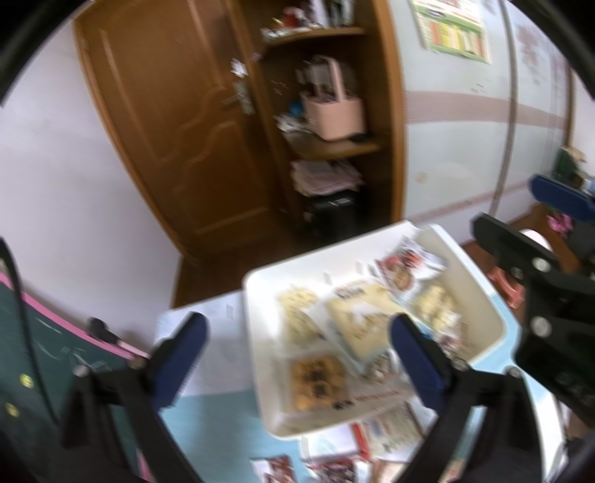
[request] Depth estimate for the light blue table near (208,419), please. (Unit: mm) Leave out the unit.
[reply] 269
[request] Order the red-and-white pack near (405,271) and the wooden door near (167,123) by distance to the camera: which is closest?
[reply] red-and-white pack
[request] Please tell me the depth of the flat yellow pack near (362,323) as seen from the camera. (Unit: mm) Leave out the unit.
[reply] 252
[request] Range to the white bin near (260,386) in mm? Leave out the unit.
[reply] 223
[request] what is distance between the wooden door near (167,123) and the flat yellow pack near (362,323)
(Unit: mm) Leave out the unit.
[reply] 1291
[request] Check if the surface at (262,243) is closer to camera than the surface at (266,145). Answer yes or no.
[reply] no
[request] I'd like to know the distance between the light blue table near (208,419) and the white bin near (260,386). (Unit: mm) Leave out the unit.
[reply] 155
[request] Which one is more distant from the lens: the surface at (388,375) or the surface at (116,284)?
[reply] surface at (116,284)
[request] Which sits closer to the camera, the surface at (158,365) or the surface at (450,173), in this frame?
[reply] surface at (158,365)
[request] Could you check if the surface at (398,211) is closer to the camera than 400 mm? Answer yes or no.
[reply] no
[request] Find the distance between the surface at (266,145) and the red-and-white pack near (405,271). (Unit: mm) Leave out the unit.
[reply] 1101
